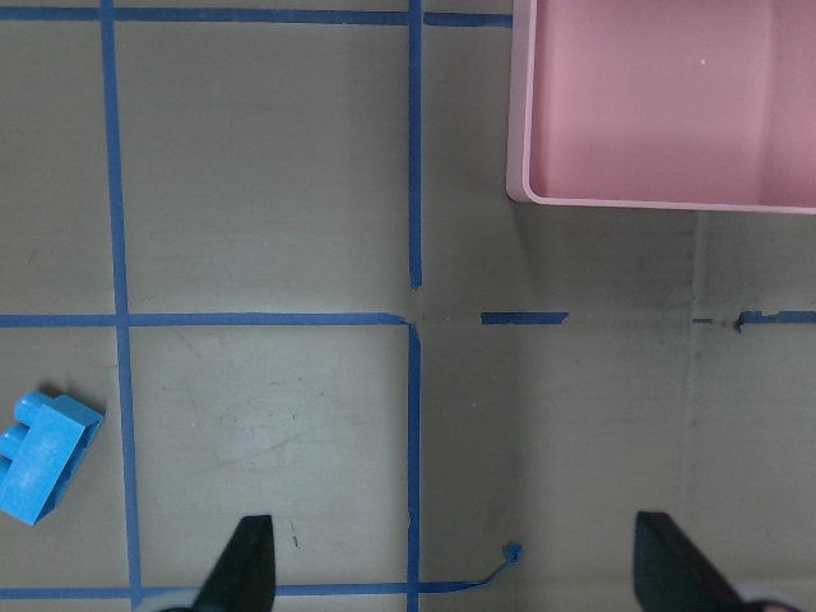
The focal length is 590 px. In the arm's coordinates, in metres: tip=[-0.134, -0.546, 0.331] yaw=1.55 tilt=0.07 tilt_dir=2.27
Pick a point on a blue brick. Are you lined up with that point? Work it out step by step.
Blue brick: at (45, 454)
Where the gripper would land: (409, 348)
Error right in the image ≈ -0.291 m
Error up in the image ≈ -0.074 m
Image right, in the arm's axes = (cos(yaw), sin(yaw)) = (cos(1.55), sin(1.55)) = (0.021, 1.000)
Image up, in the arm's axes = (-sin(yaw), cos(yaw)) = (-1.000, 0.021)
Move = error right × image right + error up × image up = -0.291 × (0.021, 1.000) + (-0.074) × (-1.000, 0.021) = (0.068, -0.293) m
Goal = tip + move = (-0.134, -0.546) + (0.068, -0.293) = (-0.066, -0.839) m
Distance to move = √(0.068² + (-0.293)²) = 0.301 m
Lined up (within 0.02 m)? 0.301 ≥ 0.02, so no
